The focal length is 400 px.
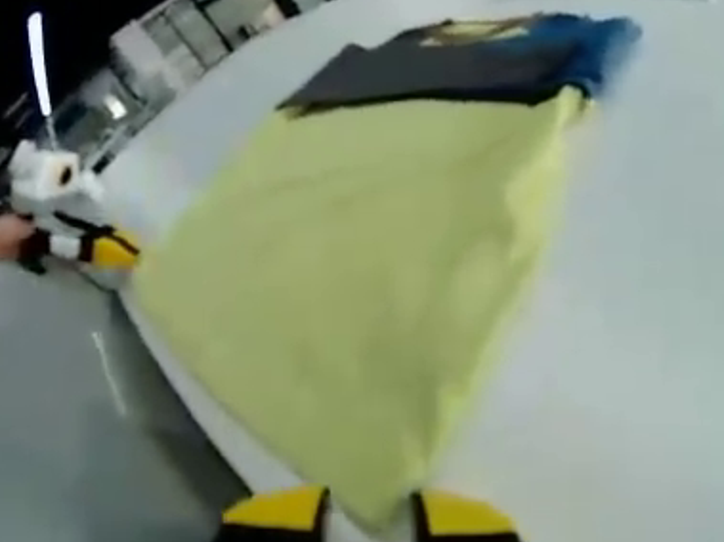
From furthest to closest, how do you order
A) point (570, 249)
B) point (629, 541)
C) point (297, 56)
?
point (297, 56)
point (570, 249)
point (629, 541)

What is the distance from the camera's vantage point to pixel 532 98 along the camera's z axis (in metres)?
0.225

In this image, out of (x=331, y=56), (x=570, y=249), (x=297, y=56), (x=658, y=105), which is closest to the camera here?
(x=570, y=249)

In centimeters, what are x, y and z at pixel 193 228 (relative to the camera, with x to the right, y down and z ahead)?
(-15.8, -4.3, 35.4)

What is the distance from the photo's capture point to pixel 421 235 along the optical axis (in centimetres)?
19.3

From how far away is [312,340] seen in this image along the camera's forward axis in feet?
0.606

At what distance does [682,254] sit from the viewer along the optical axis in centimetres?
12.1

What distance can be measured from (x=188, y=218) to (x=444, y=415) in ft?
1.123

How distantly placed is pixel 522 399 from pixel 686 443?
0.060 metres

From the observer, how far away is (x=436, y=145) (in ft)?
0.785

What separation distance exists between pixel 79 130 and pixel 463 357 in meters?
6.513

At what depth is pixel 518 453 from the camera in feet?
0.364

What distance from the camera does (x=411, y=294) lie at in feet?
0.566

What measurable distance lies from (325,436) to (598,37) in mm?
331

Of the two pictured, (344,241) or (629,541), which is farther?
(344,241)

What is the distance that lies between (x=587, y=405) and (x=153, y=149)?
3.394ft

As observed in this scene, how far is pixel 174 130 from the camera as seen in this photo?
868 millimetres

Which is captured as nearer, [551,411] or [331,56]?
[551,411]

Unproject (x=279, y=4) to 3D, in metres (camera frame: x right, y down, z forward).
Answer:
(-0.746, -2.467, 3.040)

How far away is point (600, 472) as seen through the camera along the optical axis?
0.307ft

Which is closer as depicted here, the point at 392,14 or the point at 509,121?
the point at 509,121

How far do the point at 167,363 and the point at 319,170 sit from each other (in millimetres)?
176

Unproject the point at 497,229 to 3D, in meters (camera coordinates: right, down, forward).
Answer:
(0.060, -0.019, 0.170)
